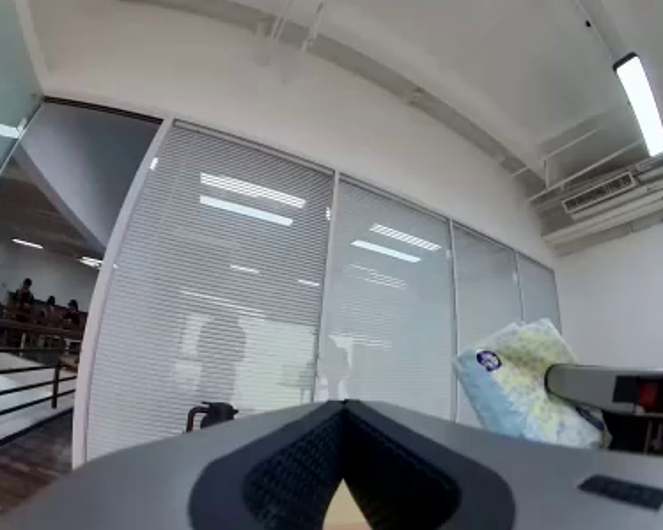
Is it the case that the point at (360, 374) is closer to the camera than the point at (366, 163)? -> Yes
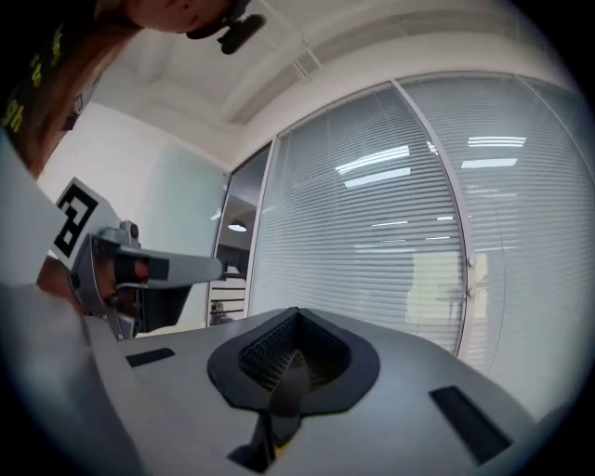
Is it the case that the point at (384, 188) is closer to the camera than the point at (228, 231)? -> Yes
